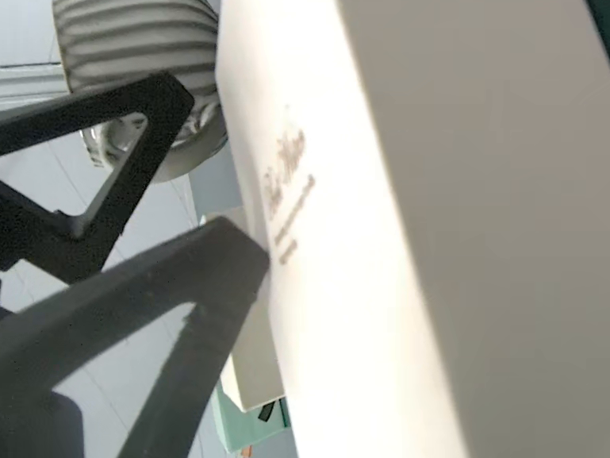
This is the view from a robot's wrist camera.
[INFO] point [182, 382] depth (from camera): 123 millimetres
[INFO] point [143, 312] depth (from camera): 118 millimetres
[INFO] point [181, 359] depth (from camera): 123 millimetres
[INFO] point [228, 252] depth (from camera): 123 millimetres
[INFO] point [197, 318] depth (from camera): 123 millimetres
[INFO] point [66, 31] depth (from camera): 295 millimetres
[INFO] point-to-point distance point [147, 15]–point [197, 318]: 217 millimetres
